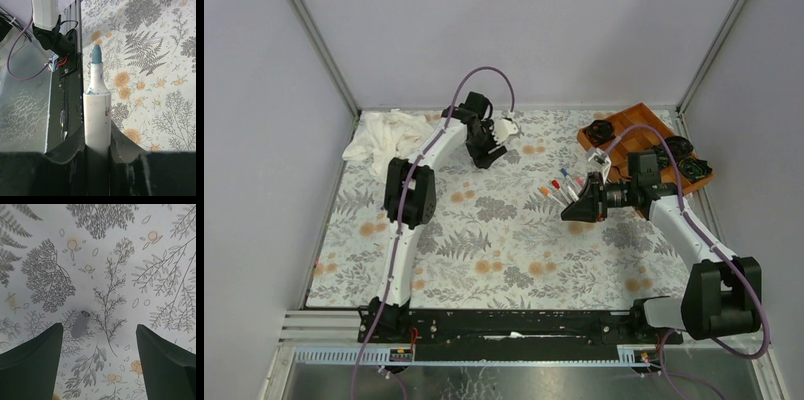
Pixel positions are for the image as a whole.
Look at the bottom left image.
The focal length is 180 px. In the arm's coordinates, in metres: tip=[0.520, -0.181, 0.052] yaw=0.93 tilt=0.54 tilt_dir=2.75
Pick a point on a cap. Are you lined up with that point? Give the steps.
Cap: at (80, 324)
Spot straight below the gripper: (105, 309)
Gap right in the image ≈ -0.027 m
Gap up in the image ≈ -0.017 m
Image right, in the arm's axes = (cos(yaw), sin(yaw)) = (cos(0.93), sin(0.93)) = (0.598, 0.802)
Image up, in the arm's axes = (-sin(yaw), cos(yaw)) = (-0.802, 0.598)
Move = gap right × image right + gap up × image up = -0.027 × (0.598, 0.802) + (-0.017) × (-0.802, 0.598) = (-0.003, -0.032) m
New position = tip + move = (0.520, -0.181) + (-0.003, -0.032) = (0.517, -0.213) m
Distance to move = √((-0.003)² + (-0.032)²) = 0.032 m
Lined up (within 0.02 m)? 0.032 ≥ 0.02, so no
